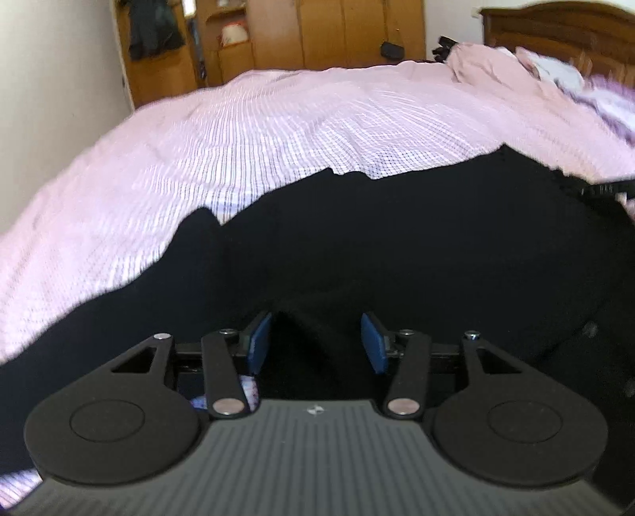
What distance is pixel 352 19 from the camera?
219.9 cm

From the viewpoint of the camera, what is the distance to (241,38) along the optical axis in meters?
2.282

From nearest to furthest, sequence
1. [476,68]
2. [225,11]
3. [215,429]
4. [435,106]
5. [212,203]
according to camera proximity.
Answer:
[215,429] → [212,203] → [435,106] → [476,68] → [225,11]

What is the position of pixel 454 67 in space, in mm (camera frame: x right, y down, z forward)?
(718, -992, 1238)

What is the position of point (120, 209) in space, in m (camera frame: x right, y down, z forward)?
(-0.267, -0.061, 0.336)

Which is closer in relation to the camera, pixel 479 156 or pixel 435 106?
pixel 479 156

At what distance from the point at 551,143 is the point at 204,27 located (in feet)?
11.027

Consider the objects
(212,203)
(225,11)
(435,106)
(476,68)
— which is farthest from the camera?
(225,11)

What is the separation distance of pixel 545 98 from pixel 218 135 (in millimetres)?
995

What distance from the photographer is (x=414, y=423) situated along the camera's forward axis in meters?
0.055

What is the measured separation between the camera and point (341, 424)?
0.185 ft

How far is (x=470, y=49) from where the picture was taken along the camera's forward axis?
1.156 m

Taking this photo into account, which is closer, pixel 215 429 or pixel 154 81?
pixel 215 429

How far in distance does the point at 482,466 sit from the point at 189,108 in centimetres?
109.8

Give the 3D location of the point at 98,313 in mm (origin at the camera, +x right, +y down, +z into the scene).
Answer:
(-177, 47, 190)

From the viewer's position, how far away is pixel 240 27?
2.224 meters

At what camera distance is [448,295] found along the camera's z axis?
18.4cm

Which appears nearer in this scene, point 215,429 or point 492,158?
point 215,429

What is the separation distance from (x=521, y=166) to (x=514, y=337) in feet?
0.943

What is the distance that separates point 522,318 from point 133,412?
207 mm

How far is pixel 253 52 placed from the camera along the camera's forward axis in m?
2.335

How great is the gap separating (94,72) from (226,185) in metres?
3.176

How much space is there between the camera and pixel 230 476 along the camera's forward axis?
0.041 m
